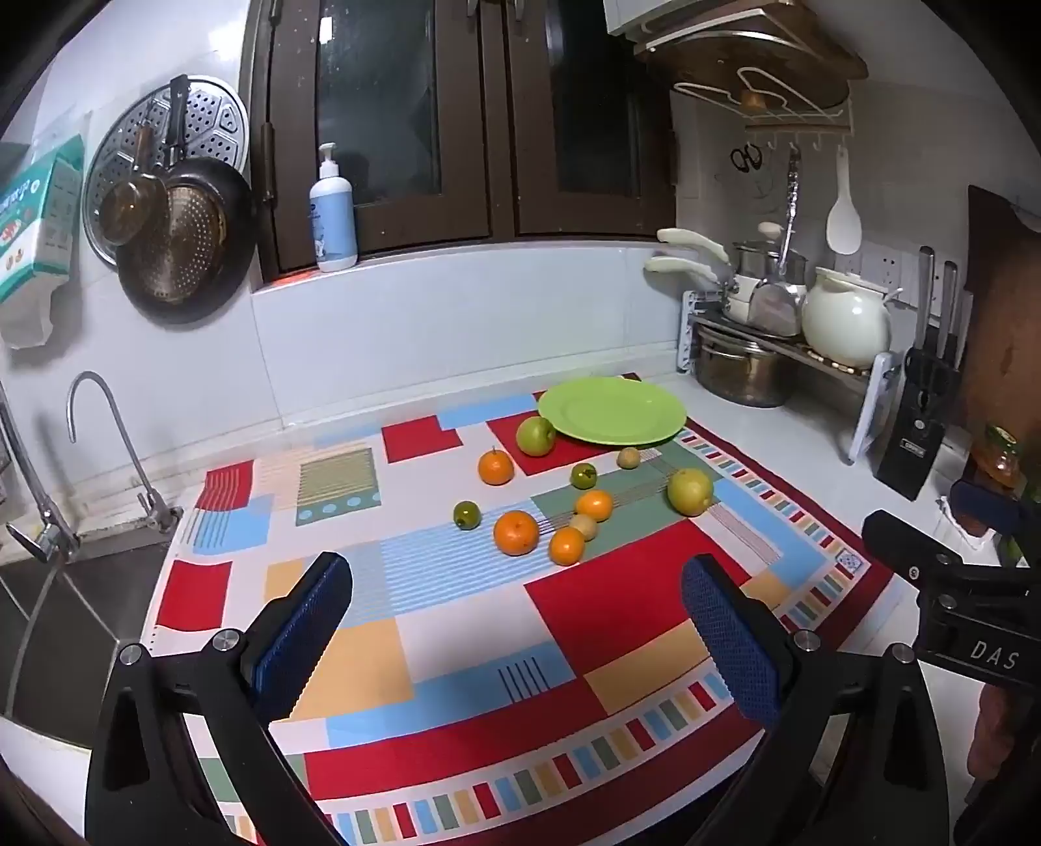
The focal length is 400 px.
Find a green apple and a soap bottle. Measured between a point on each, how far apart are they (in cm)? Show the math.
Green apple: pixel (537, 436), depth: about 48.4 cm
Soap bottle: pixel (330, 195), depth: about 41.0 cm
Gap in the image plane: about 41.4 cm
Depth gap = 48.4 - 41.0 = 7.4 cm
Total distance = sqrt(gap in the image plane^2 + depth gap^2) = sqrt(41.4^2 + 7.4^2) = 42.1 cm
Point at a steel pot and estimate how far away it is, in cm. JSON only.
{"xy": [735, 368], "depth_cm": 59.3}
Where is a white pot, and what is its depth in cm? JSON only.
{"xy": [844, 312], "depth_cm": 38.8}
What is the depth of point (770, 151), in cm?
46.9
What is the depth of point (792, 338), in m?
0.504
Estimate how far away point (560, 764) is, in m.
0.190
